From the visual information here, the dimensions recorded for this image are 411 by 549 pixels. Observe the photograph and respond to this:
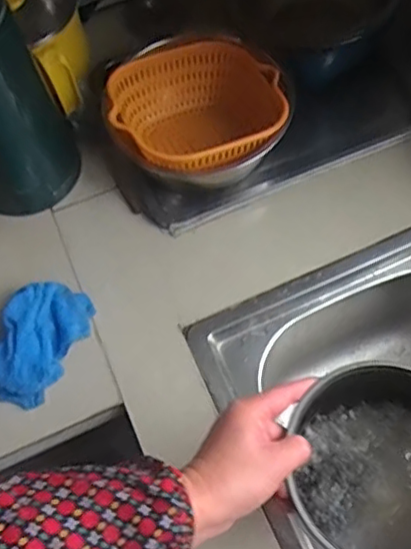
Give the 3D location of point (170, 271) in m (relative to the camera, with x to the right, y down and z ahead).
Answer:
(-0.041, -0.002, 0.737)

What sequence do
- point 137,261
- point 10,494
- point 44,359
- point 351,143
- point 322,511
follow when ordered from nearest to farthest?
point 10,494 < point 322,511 < point 44,359 < point 137,261 < point 351,143

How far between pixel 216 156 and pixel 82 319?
23.7 cm

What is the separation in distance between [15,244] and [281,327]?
33.2cm

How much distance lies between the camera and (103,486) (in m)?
0.40

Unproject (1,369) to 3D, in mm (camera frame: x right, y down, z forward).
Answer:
(-215, 101, 667)

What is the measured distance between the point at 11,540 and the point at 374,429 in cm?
32.1

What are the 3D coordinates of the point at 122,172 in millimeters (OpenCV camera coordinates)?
(-102, -126, 785)

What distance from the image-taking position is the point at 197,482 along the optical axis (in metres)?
0.42

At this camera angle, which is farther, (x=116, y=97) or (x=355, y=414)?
(x=116, y=97)

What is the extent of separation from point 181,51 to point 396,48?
28.2cm

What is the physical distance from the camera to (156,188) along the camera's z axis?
783 mm

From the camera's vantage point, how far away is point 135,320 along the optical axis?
28.04 inches

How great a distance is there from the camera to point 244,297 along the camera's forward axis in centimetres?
72.0

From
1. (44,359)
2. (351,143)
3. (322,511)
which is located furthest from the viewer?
(351,143)

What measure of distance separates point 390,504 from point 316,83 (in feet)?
1.77

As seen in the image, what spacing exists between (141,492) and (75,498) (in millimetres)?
42

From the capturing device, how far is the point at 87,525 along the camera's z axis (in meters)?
0.38

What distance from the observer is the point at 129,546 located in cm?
38.2

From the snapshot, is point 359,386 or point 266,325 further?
point 266,325

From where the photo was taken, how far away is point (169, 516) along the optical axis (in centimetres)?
39.1

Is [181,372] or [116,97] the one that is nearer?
[181,372]

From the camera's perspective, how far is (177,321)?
710 millimetres
